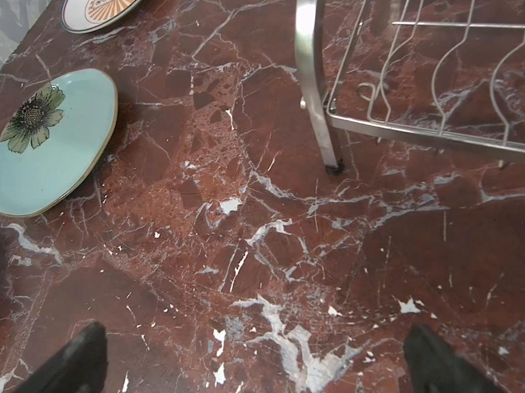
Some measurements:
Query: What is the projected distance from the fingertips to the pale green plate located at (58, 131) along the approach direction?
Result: About 31.5 centimeters, forward only.
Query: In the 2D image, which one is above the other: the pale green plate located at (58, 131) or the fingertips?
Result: The pale green plate located at (58, 131) appears above the fingertips in the 2D image.
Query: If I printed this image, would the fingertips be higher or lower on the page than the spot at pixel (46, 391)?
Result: The fingertips are higher in the image.
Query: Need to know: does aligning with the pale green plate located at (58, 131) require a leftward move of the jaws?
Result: yep
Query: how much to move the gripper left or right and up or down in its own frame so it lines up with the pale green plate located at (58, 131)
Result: It's 26.1 centimeters to the left and 6.1 centimeters down in the gripper's frame.
